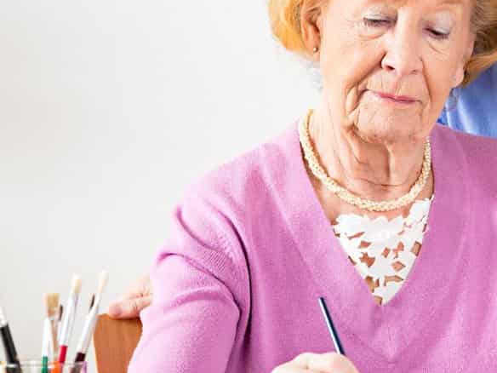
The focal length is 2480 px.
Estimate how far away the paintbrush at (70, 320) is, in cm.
184.8
